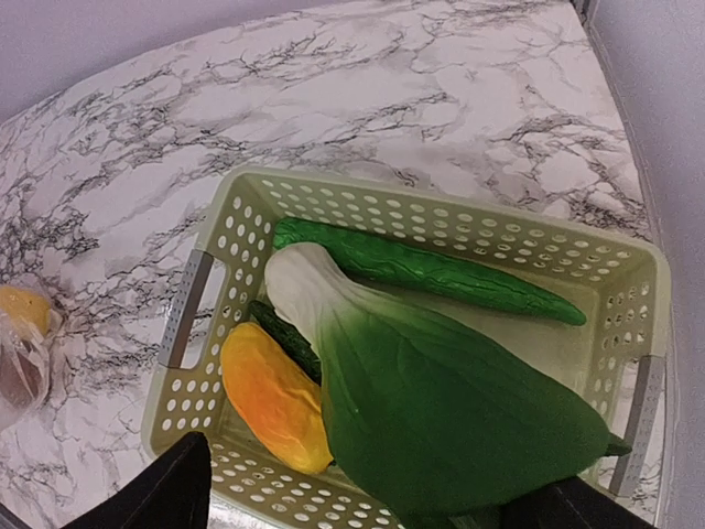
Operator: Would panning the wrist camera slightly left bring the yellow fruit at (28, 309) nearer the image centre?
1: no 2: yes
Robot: 2
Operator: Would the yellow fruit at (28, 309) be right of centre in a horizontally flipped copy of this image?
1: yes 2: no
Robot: 1
